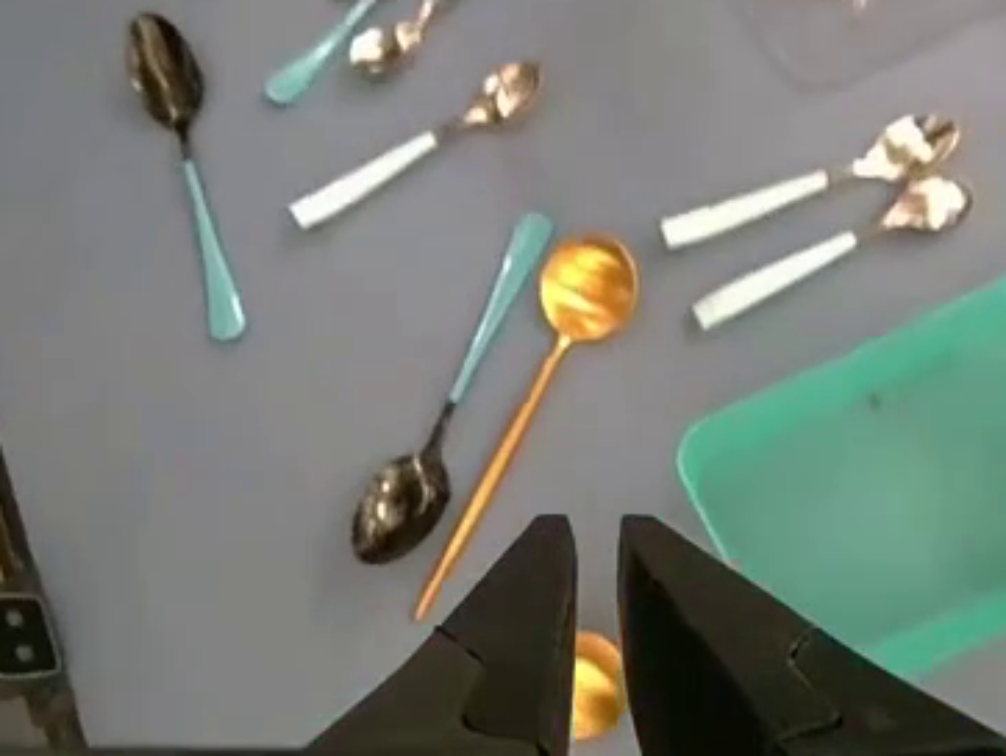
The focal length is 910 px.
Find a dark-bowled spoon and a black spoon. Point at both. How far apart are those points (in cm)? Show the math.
Dark-bowled spoon: pixel (404, 501), depth ≈ 43.4 cm
Black spoon: pixel (162, 65), depth ≈ 51.3 cm
Difference in the image plane ≈ 28.2 cm
Depth difference = 51.3 − 43.4 = 7.9 cm
Straight-line distance = √(difference in the image plane² + depth difference²) = √(28.2² + 7.9²) = 29.3 cm
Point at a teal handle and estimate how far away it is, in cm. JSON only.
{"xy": [534, 232], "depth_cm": 48.1}
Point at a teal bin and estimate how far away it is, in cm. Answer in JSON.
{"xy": [960, 479], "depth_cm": 42.5}
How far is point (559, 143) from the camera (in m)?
0.494
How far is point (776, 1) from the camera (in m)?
0.497
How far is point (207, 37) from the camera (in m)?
0.541
